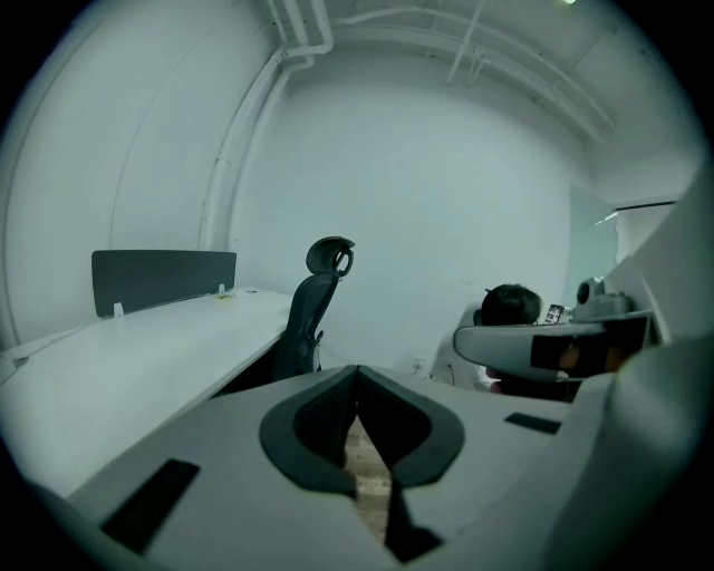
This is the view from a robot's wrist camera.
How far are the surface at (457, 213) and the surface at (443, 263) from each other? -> around 389 millimetres
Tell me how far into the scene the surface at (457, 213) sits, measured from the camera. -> around 1069 millimetres
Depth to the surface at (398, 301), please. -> around 1181 millimetres
